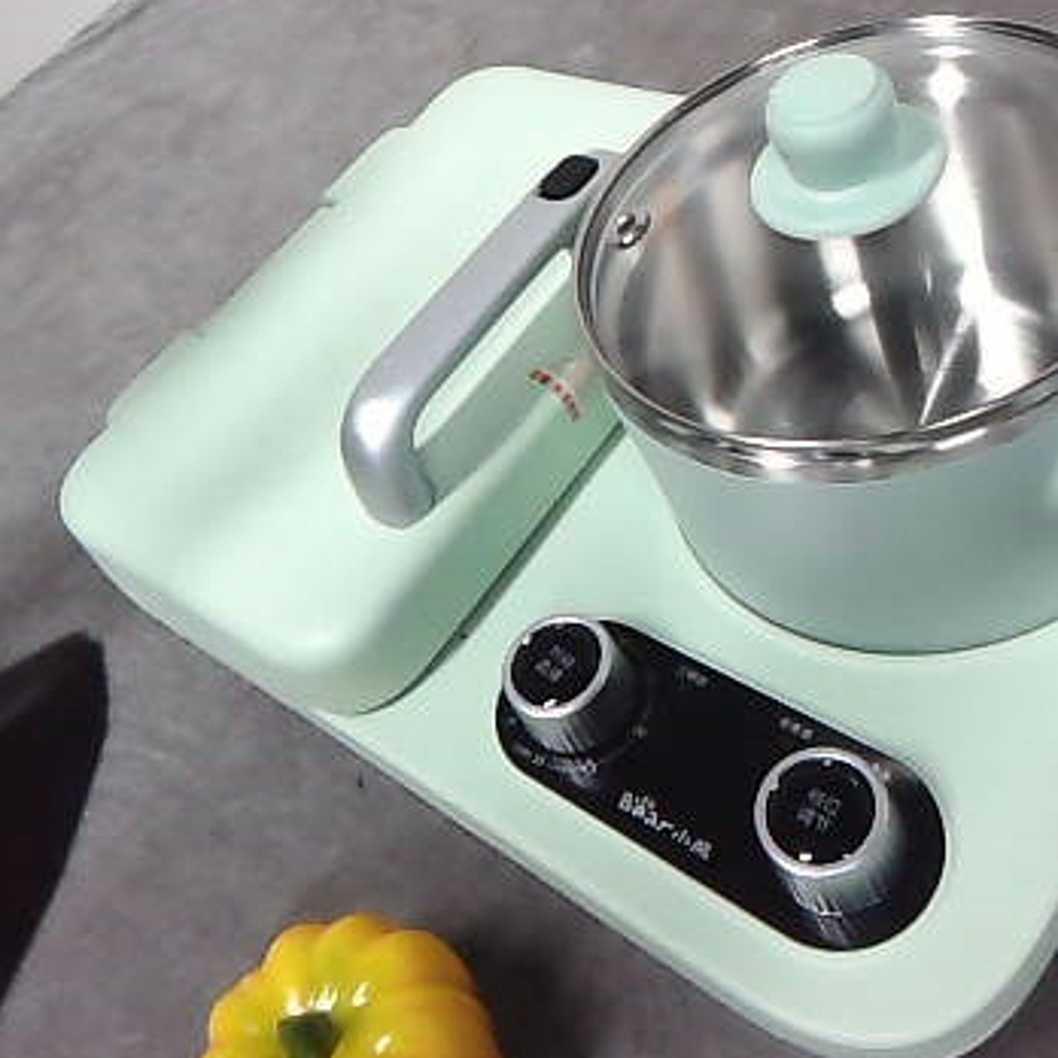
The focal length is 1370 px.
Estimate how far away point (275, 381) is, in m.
0.476
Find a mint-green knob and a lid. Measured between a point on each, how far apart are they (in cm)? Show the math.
Mint-green knob: at (855, 159), depth ≈ 32.5 cm
Lid: at (901, 235), depth ≈ 32.8 cm
Gap across the image ≈ 2.1 cm
Depth gap = 32.8 − 32.5 = 0.3 cm
Total distance = √(gap across the image² + depth gap²) = √(2.1² + 0.3²) = 2.1 cm
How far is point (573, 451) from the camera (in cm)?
43.6
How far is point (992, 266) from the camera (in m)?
0.325
